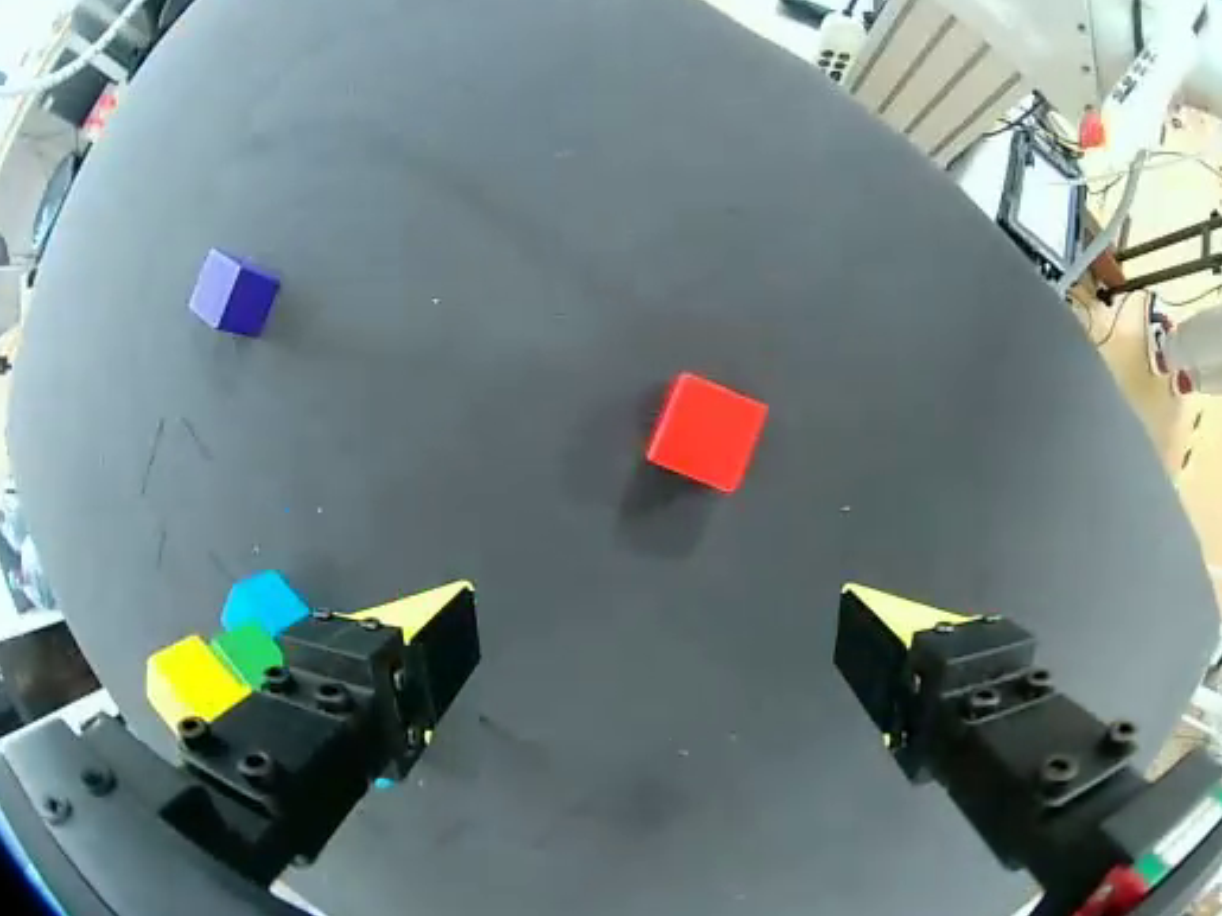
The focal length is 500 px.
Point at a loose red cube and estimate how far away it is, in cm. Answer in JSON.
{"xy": [705, 428], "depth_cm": 15.7}
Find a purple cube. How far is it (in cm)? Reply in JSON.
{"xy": [231, 293], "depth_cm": 15.3}
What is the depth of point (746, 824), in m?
0.182
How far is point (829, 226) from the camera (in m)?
0.189
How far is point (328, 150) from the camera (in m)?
0.186
